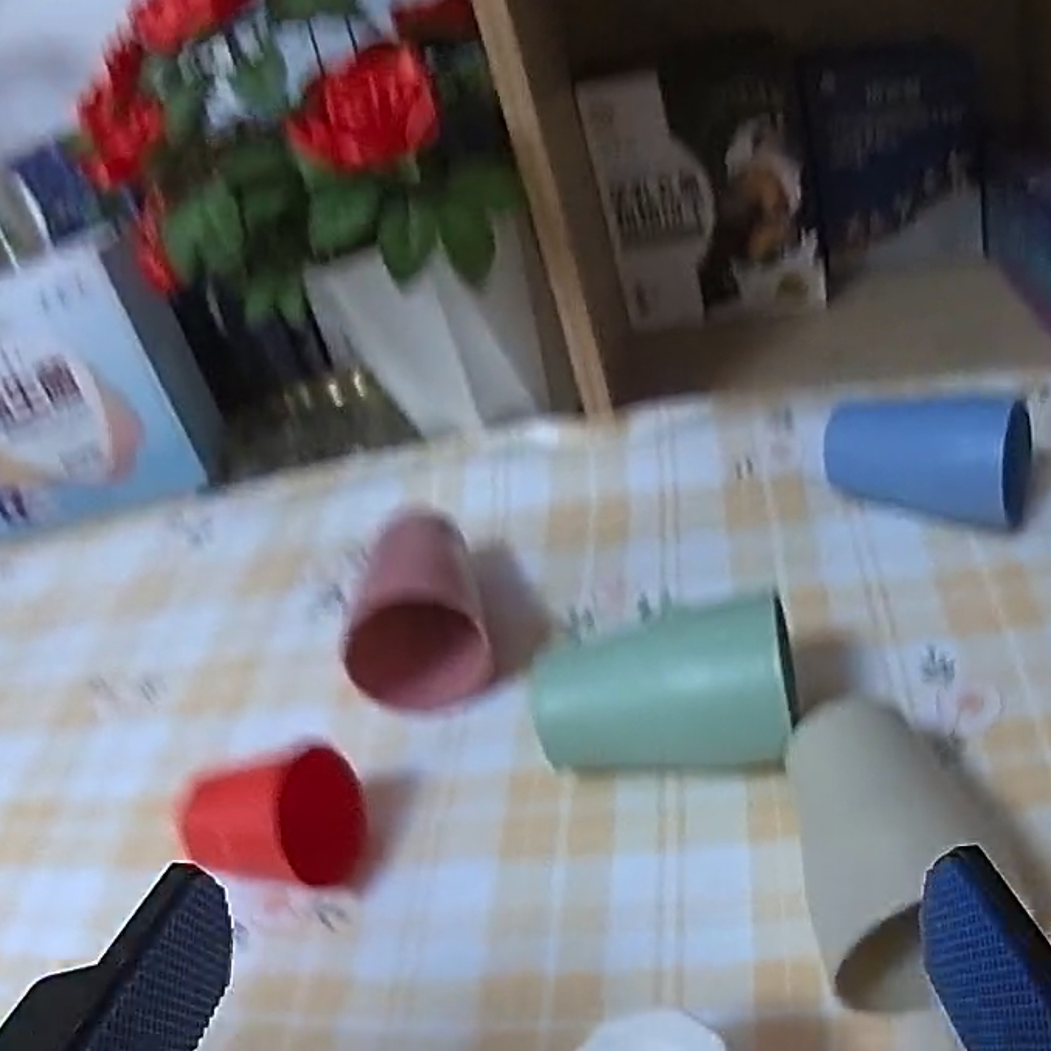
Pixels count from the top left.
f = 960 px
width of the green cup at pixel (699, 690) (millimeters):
61
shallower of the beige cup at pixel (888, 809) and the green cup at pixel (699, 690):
beige cup
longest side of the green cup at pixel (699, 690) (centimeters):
11
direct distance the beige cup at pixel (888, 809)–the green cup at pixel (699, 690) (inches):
4
